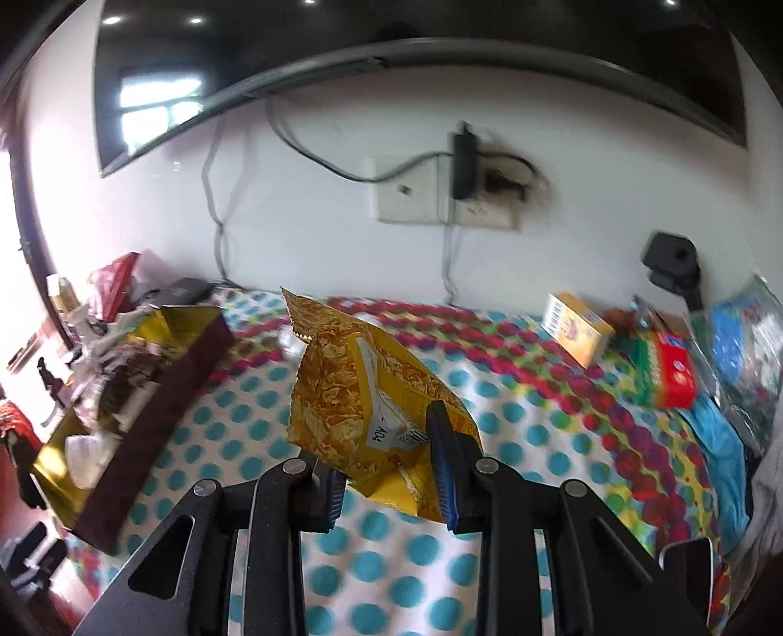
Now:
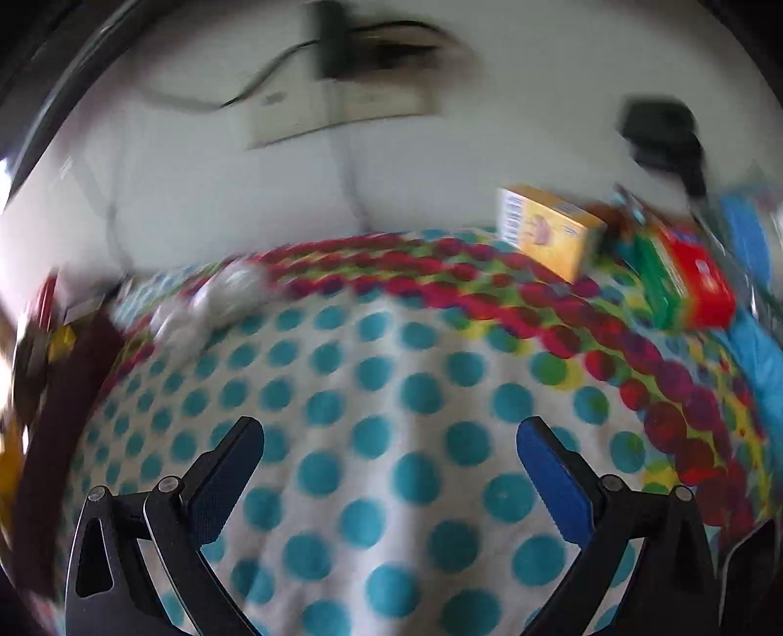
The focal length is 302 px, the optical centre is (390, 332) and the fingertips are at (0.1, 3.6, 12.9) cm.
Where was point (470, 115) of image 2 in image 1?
[542, 235]
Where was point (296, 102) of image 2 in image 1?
[423, 198]
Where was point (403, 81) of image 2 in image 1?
[500, 204]
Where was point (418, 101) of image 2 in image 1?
[507, 219]
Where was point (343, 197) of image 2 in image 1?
[440, 277]
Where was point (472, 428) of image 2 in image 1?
[514, 445]
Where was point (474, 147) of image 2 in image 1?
[539, 259]
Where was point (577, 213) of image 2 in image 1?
[596, 322]
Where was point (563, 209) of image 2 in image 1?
[588, 317]
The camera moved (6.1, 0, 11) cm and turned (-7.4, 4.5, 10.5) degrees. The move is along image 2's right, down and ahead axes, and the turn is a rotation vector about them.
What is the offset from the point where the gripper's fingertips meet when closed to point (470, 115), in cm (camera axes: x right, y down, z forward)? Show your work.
Same point in image 1: (542, 235)
Lens distortion: too large to triangulate
Estimated depth ≈ 20.6 cm
Right of the camera ≈ 6.9 cm
Down from the camera ≈ -18.9 cm
From the fingertips = (right, down, depth) - fingertips = (6.9, -18.9, 20.6) - (0.1, 3.6, 12.9) = (6.8, -22.5, 7.7) cm
Would closing now pinch that exact spot? no
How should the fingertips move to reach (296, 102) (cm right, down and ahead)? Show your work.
Same point in image 1: (423, 198)
Lens distortion: too large to triangulate
Estimated depth ≈ 19.9 cm
Right of the camera ≈ -8.3 cm
Down from the camera ≈ -20.3 cm
From the fingertips = (right, down, depth) - fingertips = (-8.3, -20.3, 19.9) - (0.1, 3.6, 12.9) = (-8.4, -23.9, 7.0) cm
Would closing now pinch that exact spot? no
